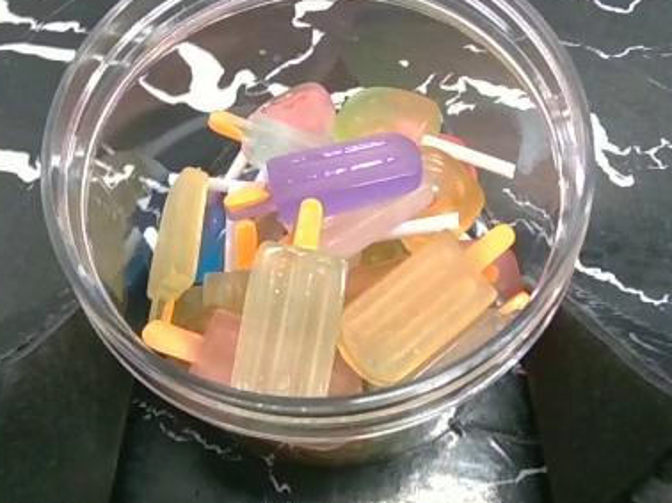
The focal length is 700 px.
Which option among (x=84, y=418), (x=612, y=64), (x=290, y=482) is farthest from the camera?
(x=612, y=64)

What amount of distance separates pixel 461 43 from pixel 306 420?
0.363ft

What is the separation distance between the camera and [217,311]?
11.5 cm

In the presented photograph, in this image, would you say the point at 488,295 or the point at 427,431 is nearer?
the point at 488,295

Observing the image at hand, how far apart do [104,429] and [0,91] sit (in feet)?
0.39

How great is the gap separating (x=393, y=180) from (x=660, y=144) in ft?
0.29

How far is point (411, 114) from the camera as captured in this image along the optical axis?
134 mm

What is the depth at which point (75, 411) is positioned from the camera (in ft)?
0.31

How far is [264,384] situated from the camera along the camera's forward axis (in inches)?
4.25

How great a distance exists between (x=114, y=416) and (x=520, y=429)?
0.222 feet

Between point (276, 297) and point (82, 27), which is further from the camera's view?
point (82, 27)

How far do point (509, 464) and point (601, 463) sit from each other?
2.30 inches

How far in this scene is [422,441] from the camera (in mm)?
142

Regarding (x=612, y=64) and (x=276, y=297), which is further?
(x=612, y=64)

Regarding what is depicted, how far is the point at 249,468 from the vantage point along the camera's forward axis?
5.60 inches

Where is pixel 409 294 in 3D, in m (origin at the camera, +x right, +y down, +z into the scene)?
(0.012, 0.007, 0.116)

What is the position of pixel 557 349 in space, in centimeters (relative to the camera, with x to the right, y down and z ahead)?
(3.3, 1.5, 10.6)

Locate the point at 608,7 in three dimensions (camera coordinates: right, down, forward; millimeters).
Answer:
(77, -69, 189)

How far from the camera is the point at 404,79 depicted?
0.590 ft

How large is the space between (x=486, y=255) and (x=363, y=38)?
0.298 ft

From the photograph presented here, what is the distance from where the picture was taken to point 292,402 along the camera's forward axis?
0.11 metres

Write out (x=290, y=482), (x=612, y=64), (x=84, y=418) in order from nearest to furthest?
(x=84, y=418)
(x=290, y=482)
(x=612, y=64)

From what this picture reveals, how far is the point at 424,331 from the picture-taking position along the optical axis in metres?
0.12
